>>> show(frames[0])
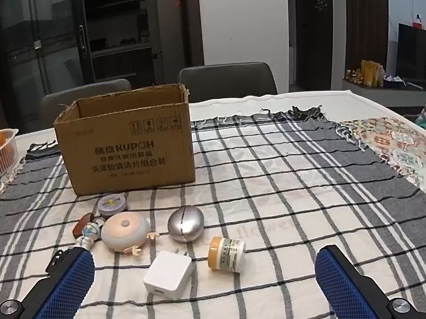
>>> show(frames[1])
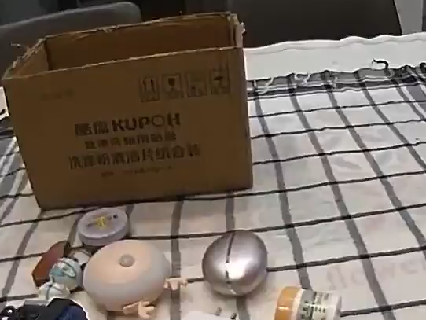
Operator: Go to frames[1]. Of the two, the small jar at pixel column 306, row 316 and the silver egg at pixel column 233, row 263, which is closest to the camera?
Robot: The small jar.
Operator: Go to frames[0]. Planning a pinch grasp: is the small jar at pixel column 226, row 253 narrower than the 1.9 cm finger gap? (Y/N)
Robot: N.
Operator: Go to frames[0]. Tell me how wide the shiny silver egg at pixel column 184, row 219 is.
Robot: About 5.1 cm.
